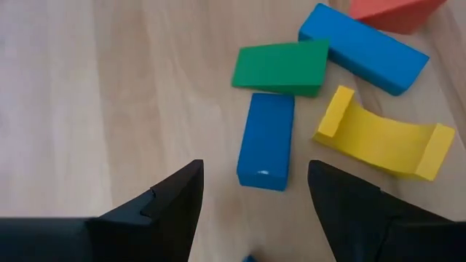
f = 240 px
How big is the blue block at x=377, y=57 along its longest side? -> about 74 millimeters
